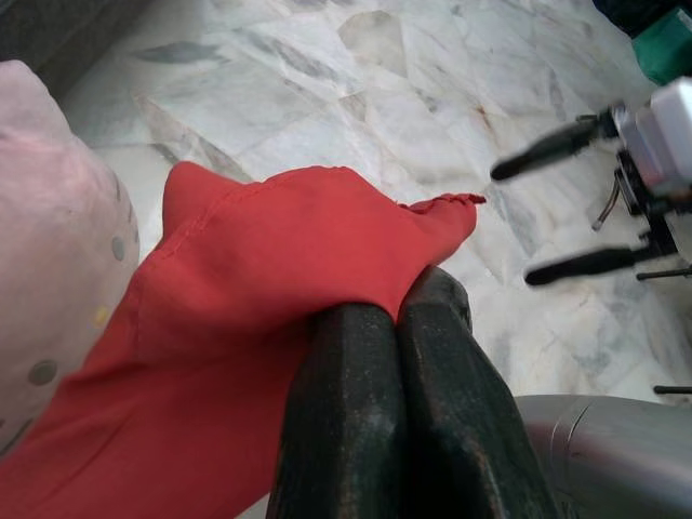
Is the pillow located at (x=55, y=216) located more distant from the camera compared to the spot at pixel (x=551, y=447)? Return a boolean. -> true
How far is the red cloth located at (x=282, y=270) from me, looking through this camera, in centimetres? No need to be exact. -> 8 cm
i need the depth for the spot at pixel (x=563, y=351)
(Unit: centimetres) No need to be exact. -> 116 cm
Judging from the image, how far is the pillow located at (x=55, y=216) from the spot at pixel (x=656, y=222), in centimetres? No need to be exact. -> 62 cm
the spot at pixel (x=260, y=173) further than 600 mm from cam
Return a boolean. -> true
